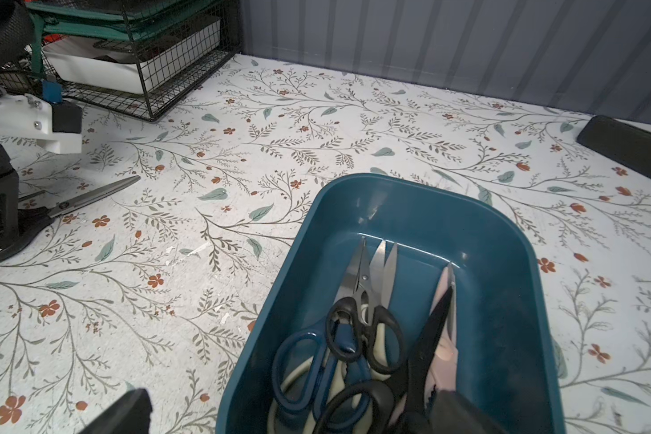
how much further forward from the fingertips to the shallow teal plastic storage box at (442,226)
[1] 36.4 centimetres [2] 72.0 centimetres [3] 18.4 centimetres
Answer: 3
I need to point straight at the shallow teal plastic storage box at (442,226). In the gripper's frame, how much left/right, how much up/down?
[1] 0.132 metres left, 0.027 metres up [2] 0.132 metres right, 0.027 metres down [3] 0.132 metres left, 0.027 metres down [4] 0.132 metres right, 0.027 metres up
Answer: 2
